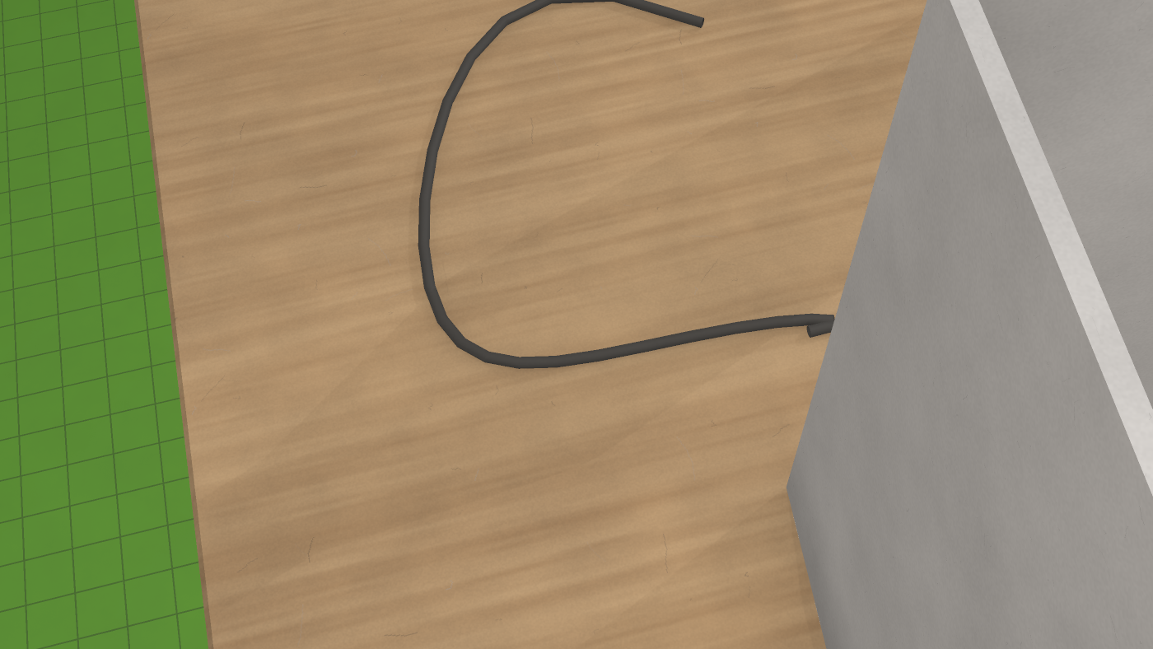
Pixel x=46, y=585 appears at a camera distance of 111 cm.
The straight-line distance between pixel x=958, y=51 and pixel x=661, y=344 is 23 cm.
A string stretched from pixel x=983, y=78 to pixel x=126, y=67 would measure 136 cm.
